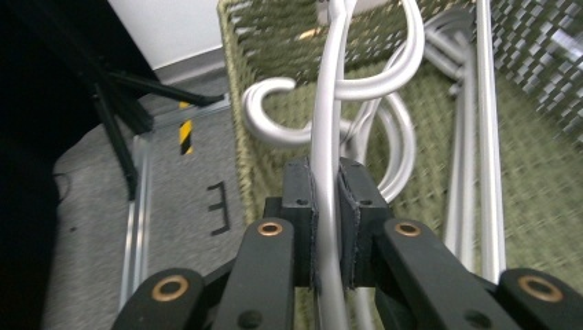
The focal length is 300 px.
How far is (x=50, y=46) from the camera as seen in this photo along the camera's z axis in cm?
90.3

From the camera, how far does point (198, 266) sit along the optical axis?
91.8 cm

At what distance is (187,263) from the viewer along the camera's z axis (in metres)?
0.930

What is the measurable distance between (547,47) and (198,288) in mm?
319

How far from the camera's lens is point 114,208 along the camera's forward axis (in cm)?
110.7

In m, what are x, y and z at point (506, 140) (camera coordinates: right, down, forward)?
(0.191, -0.022, 0.264)

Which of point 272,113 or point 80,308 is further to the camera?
point 80,308

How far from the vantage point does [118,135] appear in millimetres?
1088

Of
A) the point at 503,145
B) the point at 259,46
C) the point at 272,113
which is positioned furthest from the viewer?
the point at 272,113

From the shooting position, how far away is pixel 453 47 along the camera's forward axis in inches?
11.74

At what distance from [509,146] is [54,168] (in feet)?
5.204

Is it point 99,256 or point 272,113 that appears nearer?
point 272,113

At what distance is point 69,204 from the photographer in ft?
3.815

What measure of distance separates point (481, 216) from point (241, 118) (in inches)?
7.80

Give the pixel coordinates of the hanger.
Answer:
(326,138)

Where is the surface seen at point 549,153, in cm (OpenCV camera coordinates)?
(21.7, -1.0, 24.9)

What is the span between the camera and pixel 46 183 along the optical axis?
3.643 feet

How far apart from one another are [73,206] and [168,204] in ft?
1.361
